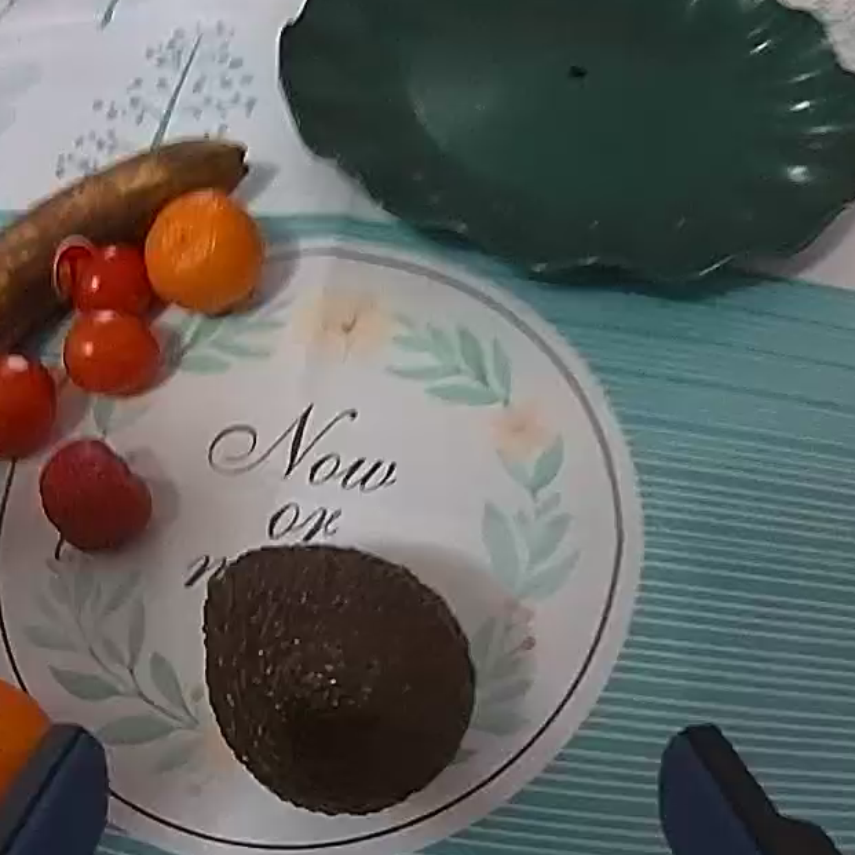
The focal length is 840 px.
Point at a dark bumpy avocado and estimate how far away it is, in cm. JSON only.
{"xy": [338, 668], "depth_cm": 17.7}
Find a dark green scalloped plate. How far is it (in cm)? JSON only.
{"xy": [567, 97], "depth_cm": 30.4}
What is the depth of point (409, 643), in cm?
18.0
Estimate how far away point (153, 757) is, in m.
0.221
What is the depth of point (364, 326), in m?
0.272
